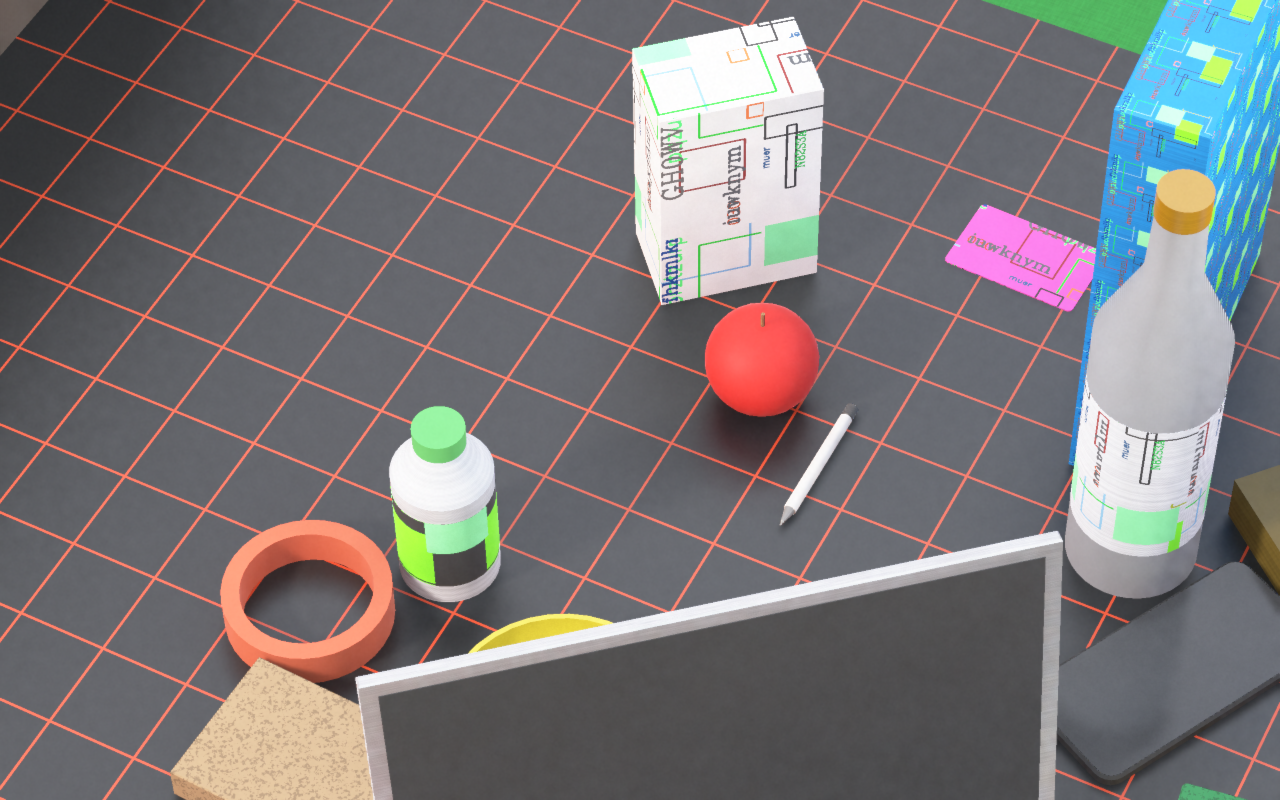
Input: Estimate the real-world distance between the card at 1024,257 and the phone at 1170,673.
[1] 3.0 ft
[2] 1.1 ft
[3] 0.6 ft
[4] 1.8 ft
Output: 2
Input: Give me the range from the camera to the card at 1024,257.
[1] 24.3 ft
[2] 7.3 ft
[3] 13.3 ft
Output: 2
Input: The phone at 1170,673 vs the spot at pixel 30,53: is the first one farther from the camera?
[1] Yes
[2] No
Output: 2
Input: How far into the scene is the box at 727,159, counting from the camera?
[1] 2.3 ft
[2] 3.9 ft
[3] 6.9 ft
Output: 3
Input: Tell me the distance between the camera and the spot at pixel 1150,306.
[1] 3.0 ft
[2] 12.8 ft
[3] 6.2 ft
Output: 3
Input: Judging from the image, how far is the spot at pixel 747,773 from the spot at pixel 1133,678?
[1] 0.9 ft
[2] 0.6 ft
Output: 1
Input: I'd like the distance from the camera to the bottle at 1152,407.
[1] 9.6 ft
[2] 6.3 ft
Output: 2
